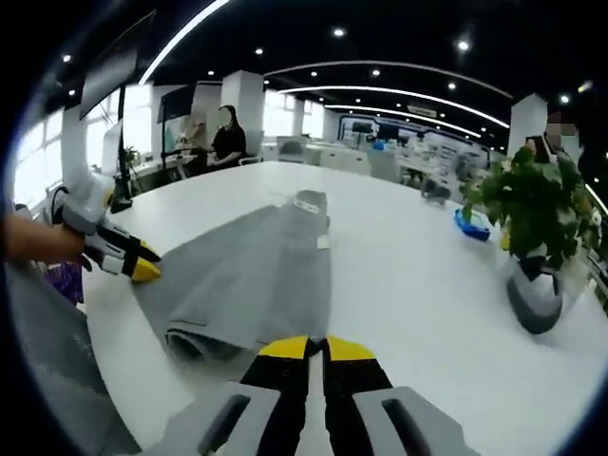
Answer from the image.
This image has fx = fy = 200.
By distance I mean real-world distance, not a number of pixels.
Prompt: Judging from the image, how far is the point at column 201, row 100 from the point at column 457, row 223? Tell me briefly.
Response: roughly 475.7 centimeters

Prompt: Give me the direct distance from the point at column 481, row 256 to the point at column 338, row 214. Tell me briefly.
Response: About 36.1 centimeters apart.

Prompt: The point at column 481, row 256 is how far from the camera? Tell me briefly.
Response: 31.4 centimeters from the camera.

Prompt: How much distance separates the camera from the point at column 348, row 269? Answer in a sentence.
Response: That's 30.2 centimeters.

